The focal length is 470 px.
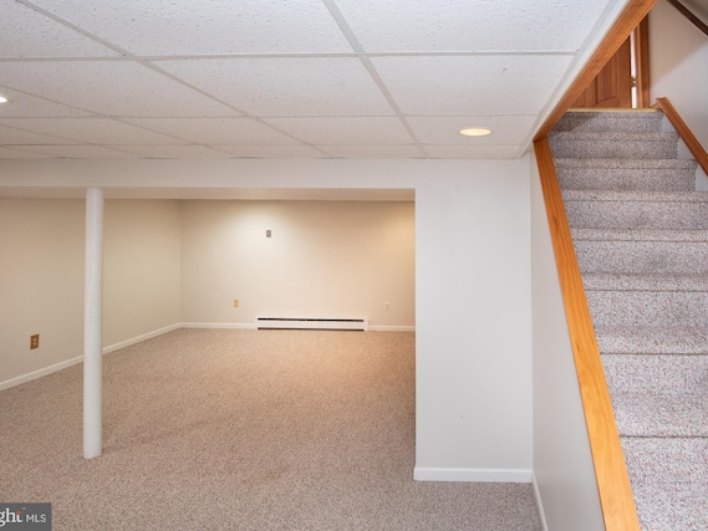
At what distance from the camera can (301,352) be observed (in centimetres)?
618

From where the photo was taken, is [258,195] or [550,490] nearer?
[550,490]

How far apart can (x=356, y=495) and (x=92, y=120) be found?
2481 millimetres

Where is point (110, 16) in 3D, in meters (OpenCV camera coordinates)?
(-0.59, -0.61, 1.15)

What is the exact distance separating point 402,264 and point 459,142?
489 centimetres

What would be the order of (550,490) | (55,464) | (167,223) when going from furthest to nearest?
(167,223) → (55,464) → (550,490)

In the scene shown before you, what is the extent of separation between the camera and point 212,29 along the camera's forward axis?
3.96 ft

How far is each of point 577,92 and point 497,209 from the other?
1408mm

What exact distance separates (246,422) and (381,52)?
3361 mm

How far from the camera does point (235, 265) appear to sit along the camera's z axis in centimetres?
765

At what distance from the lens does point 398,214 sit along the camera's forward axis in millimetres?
7342

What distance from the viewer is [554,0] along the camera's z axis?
1.03 metres

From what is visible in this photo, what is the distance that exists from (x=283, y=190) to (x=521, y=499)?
2.48 meters

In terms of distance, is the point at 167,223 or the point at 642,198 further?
the point at 167,223

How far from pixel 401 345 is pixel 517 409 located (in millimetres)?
3602

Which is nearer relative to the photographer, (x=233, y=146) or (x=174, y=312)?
(x=233, y=146)

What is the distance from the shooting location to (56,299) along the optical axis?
532 centimetres

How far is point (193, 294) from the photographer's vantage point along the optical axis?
7.72 meters

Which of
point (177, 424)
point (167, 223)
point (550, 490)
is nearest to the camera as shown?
point (550, 490)

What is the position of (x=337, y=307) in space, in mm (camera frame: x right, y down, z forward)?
(-257, 680, 7499)

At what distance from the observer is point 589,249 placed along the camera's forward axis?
2.52 meters

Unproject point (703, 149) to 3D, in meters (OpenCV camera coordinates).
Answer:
(2.21, -0.73, 2.90)

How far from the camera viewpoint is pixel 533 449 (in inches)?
116
